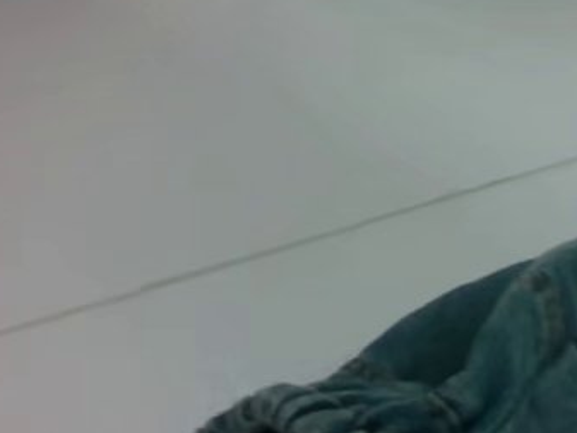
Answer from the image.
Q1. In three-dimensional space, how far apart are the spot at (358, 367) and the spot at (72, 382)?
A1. ~111mm

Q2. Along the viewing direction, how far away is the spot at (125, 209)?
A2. ~501mm

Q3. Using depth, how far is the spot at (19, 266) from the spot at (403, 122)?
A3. ~244mm

